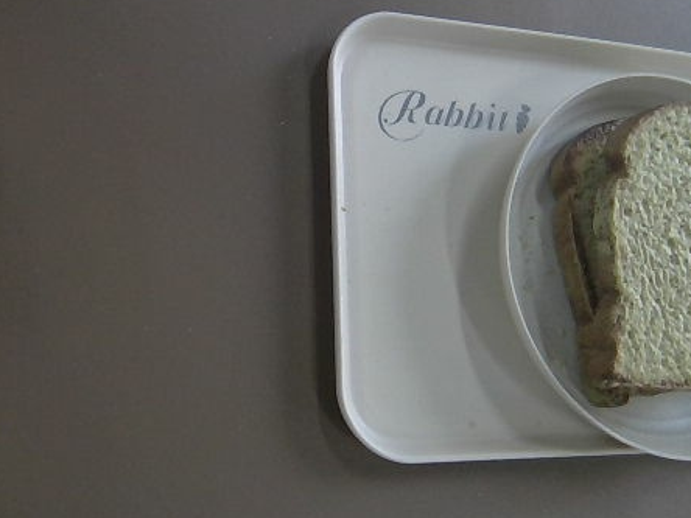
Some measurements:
The distance between the lens and the spot at (561, 112) is 39 centimetres.
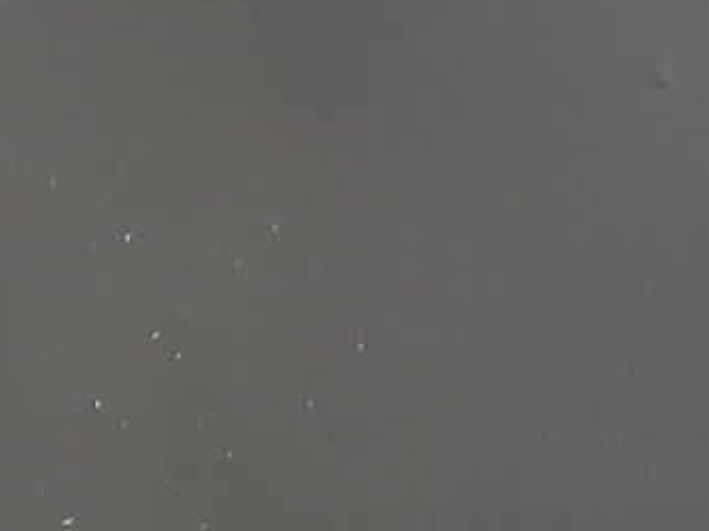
The distance between the lens and the spot at (385, 515) is 30 centimetres.
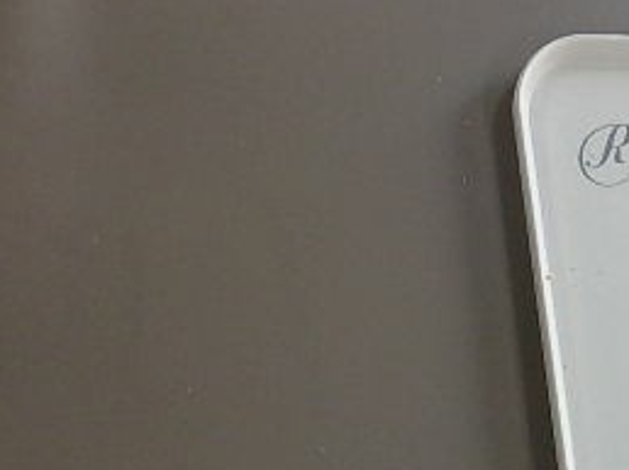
The distance between the lens and the spot at (245, 271) is 42 centimetres.
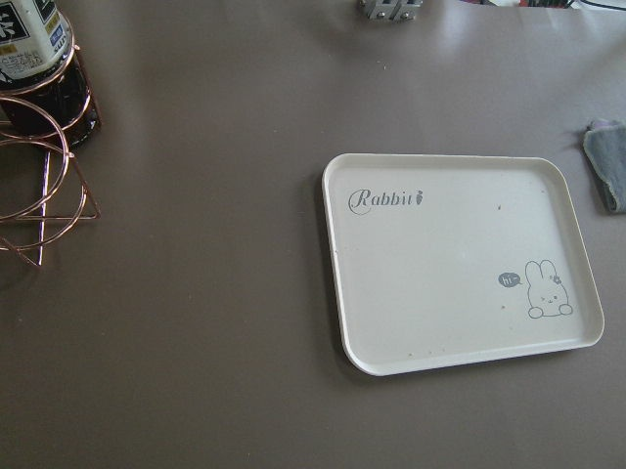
The distance between the lens and the spot at (455, 192) is 50 centimetres.
